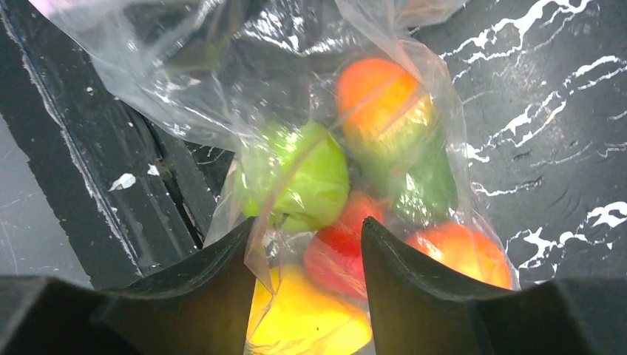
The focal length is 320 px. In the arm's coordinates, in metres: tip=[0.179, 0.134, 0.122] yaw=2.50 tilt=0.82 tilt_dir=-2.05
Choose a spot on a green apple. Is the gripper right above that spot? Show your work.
Green apple: pixel (310, 201)
Going straight down, the gripper lands at: (325, 205)
Error right in the picture ≈ -0.008 m
Error up in the picture ≈ 0.003 m
Picture right, in the arm's axes = (cos(yaw), sin(yaw)) = (cos(2.50), sin(2.50)) = (-0.801, 0.598)
Picture up, in the arm's axes = (-sin(yaw), cos(yaw)) = (-0.598, -0.801)
Move = error right * picture right + error up * picture up = -0.008 * (-0.801, 0.598) + 0.003 * (-0.598, -0.801) = (0.005, -0.007) m
Goal = tip + move = (0.179, 0.134) + (0.005, -0.007) = (0.184, 0.127) m
Distance to move = sqrt(0.005^2 + (-0.007)^2) = 0.009 m
Lined up (within 0.02 m)? 0.009 < 0.02, so yes
